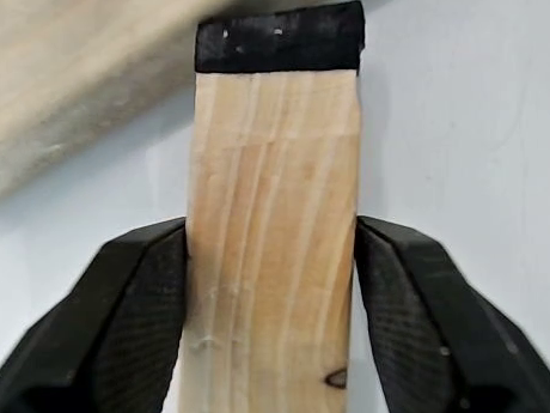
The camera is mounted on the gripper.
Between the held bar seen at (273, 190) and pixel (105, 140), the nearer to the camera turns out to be the held bar seen at (273, 190).
